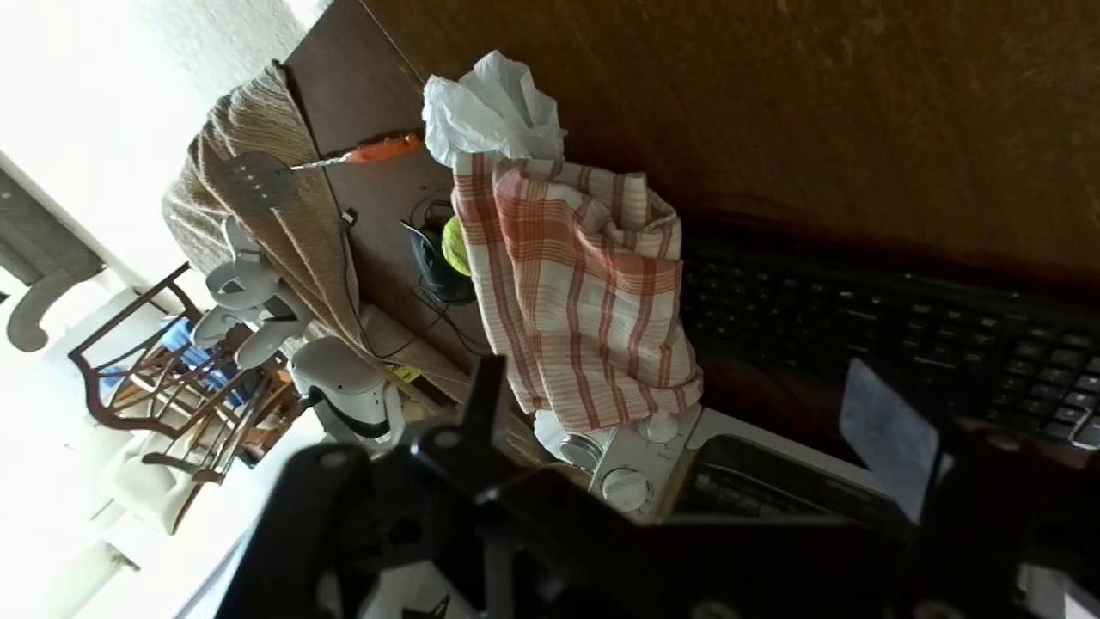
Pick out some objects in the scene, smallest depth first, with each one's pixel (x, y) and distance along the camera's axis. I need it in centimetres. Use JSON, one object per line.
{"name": "black keyboard", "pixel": [1029, 364], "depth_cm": 40.8}
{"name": "white plastic bag", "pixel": [497, 107], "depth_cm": 49.1}
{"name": "red plaid cloth", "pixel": [576, 269], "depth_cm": 49.2}
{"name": "yellow-green ball", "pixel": [455, 254], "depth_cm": 57.5}
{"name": "black computer mouse", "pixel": [446, 283], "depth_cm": 67.9}
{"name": "slotted spatula", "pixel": [253, 179], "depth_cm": 73.9}
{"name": "beige towel", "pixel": [302, 240], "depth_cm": 77.5}

